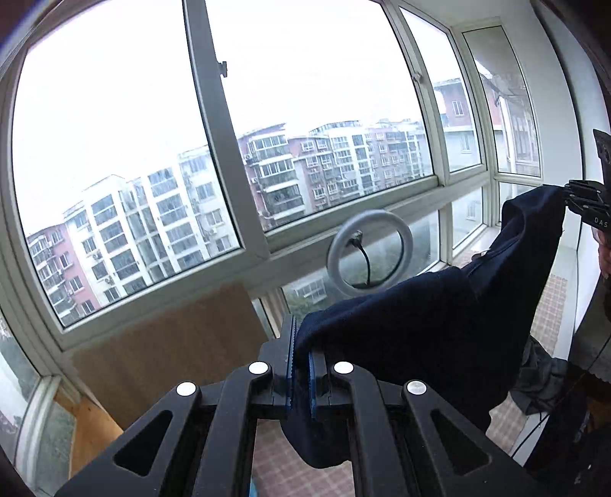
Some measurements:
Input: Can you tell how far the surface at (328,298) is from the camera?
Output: About 79.3 cm.
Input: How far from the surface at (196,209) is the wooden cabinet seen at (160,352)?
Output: About 35.1 cm.
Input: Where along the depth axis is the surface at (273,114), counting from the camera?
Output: About 56.9 cm.
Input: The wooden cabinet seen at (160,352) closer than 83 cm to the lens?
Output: Yes.
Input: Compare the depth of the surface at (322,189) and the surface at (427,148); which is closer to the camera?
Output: The surface at (322,189).
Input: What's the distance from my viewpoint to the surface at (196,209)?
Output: About 52.5 cm.
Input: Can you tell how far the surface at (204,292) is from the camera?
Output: About 50.7 cm.
